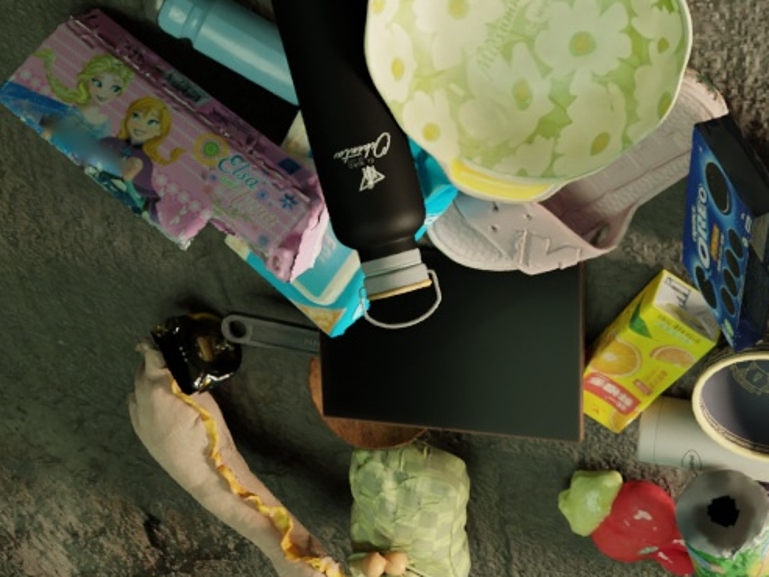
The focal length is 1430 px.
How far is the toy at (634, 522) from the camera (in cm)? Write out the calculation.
Endpoints: (558, 505), (685, 546)
Actual size ~ 11.1 cm
Size in pixels = sqrt((685 - 558)**2 + (546 - 505)**2) = 133 px
Depth = focal length * actual size / size in pixels = 1430 * 11.1 / 133 = 119.3 cm
